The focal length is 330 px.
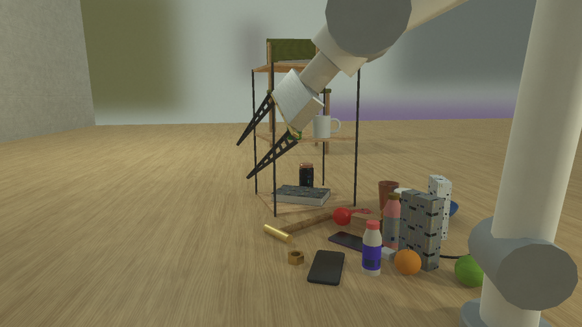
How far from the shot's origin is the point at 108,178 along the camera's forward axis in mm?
1696

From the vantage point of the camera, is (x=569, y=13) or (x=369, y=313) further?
(x=369, y=313)

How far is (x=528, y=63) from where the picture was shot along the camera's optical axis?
18.55 inches

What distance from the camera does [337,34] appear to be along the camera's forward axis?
428mm

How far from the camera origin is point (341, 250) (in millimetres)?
890

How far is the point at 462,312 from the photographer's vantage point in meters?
0.579

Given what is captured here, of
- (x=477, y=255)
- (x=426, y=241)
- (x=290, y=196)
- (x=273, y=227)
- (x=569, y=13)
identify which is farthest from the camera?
(x=290, y=196)

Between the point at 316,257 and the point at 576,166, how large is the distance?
1923mm

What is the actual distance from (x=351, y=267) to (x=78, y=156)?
228.3cm

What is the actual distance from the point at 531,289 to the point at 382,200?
2.286 ft

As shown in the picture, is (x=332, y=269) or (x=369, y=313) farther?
(x=332, y=269)

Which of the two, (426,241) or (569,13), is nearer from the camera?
(569,13)

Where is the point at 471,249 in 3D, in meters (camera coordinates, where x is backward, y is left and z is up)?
(-0.583, -0.320, -0.153)

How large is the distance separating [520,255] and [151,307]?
654 millimetres

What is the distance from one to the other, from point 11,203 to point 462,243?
1.643 m

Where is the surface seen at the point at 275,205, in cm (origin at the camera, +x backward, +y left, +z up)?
(-113.0, 5.5, -14.4)

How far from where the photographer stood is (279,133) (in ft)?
4.382

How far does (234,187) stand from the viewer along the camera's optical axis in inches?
59.79

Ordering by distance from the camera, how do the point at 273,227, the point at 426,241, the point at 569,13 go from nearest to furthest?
the point at 569,13
the point at 426,241
the point at 273,227

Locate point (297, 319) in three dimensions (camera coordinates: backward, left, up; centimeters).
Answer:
(-61.5, -1.2, -29.2)

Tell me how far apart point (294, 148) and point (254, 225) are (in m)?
1.584

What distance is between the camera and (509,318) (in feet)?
1.688

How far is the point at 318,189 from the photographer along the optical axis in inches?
52.31
